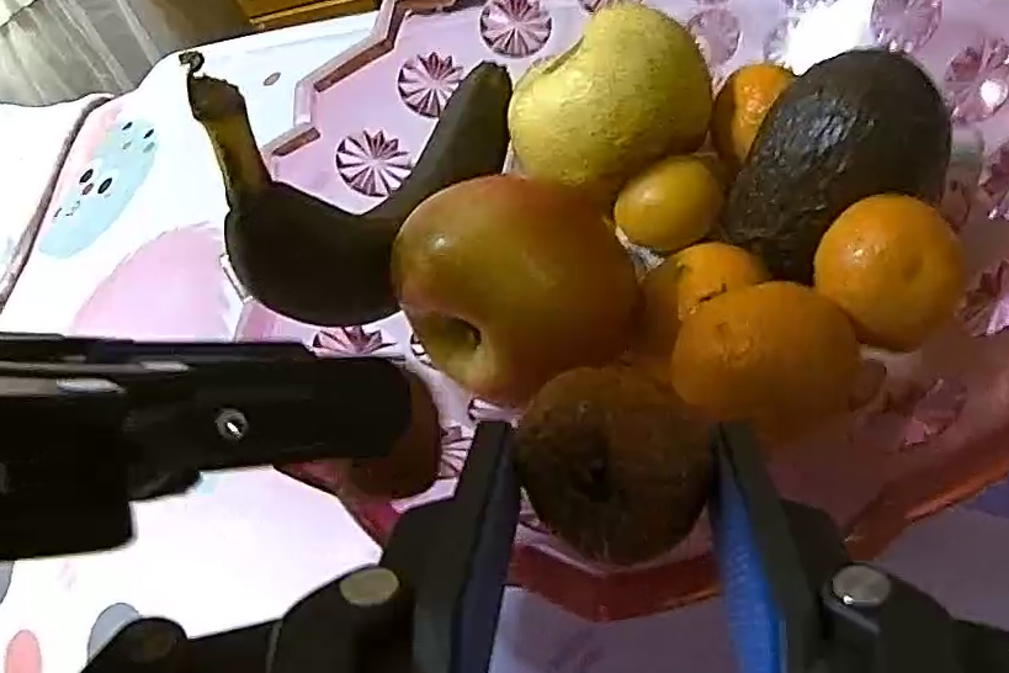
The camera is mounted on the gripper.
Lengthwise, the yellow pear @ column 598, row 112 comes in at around 7.1 cm.
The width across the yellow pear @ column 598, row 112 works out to 4.6 cm.
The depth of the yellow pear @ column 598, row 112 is 23.6 cm.
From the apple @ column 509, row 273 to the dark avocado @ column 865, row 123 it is 10.5 cm.
